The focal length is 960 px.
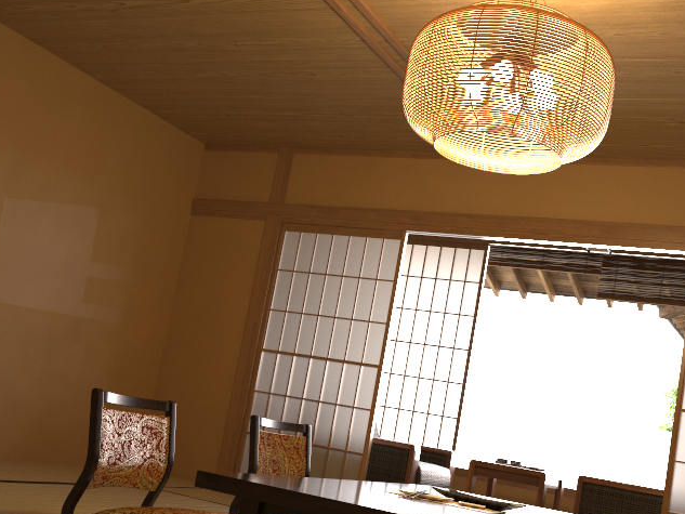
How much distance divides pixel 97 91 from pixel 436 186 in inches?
91.6

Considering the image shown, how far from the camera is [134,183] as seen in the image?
6793mm

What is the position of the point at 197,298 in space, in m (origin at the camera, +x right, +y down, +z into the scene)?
(-1.08, 0.31, 7.17)

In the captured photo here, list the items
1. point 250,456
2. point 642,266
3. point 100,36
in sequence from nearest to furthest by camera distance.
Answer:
point 250,456 < point 100,36 < point 642,266

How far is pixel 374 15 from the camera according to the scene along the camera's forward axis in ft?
15.1

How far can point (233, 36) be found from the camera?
521 cm

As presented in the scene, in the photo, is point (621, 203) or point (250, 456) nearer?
point (250, 456)

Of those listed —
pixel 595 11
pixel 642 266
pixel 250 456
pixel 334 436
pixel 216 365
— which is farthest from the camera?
pixel 334 436

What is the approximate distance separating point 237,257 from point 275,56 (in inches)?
81.9

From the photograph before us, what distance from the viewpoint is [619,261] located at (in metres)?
7.58

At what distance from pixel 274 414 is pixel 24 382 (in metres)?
4.62

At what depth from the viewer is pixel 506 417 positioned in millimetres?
13828

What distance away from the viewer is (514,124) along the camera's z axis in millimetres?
3416

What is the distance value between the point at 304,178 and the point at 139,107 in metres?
1.25

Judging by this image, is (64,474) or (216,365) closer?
(64,474)

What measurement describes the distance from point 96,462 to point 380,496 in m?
1.04

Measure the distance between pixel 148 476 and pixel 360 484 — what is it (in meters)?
0.83

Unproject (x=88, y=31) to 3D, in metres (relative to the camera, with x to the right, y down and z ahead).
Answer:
(-1.44, -1.27, 5.56)

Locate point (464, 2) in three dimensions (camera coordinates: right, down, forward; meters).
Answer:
(0.55, -1.13, 4.31)

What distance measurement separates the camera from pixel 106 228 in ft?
21.6

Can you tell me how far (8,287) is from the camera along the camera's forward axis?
19.2 ft

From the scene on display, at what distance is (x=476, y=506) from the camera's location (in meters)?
3.46

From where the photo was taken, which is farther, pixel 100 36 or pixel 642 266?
pixel 642 266
